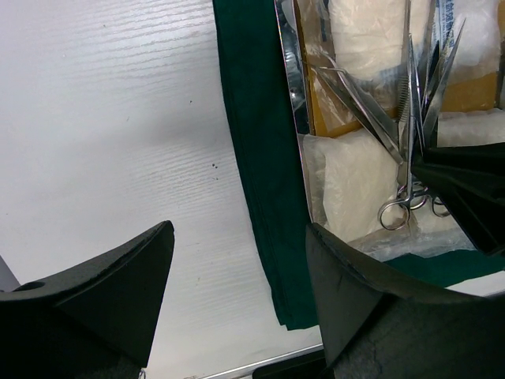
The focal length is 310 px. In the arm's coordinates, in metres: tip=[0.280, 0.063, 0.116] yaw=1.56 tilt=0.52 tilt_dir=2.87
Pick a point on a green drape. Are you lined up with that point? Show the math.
Green drape: pixel (252, 158)
Where the gripper would land: (227, 165)
Offset right in the picture ≈ 0.019 m
Offset up in the picture ≈ 0.006 m
Picture right, in the arm's axes = (cos(yaw), sin(yaw)) = (cos(1.56), sin(1.56)) = (0.011, 1.000)
Picture up, in the arm's axes = (-sin(yaw), cos(yaw)) = (-1.000, 0.011)
Move = offset right × picture right + offset up × picture up = 0.019 × (0.011, 1.000) + 0.006 × (-1.000, 0.011) = (-0.006, 0.019) m
Goal = tip + move = (0.280, 0.063) + (-0.006, 0.019) = (0.274, 0.082) m
Distance to move = √((-0.006)² + 0.019²) = 0.01992 m
Lined up (within 0.02 m)? 0.01992 < 0.02, so yes
